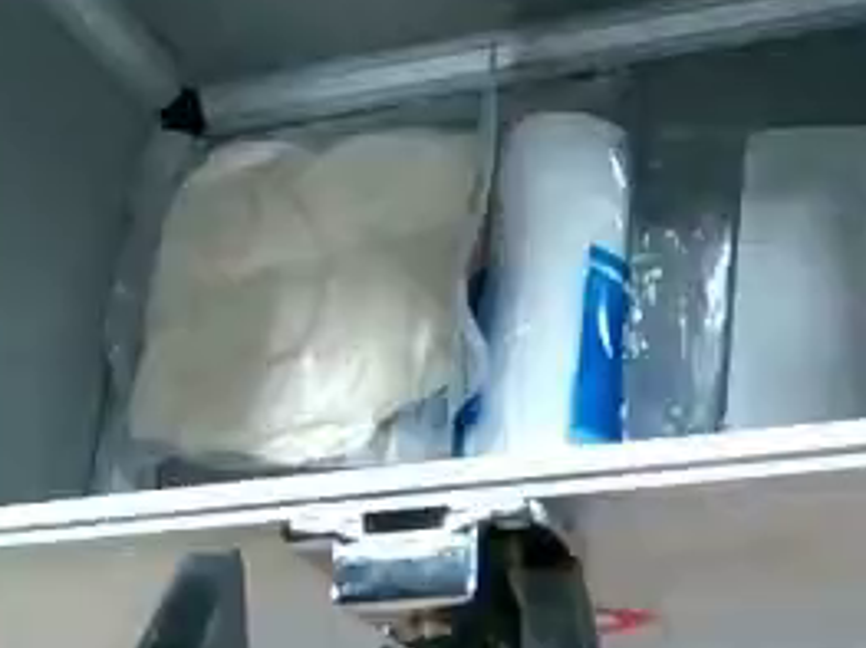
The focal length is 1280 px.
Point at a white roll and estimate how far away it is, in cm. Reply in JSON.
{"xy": [558, 284], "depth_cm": 26.3}
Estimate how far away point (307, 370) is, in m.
0.28
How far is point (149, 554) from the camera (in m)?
0.17
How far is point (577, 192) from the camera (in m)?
0.27
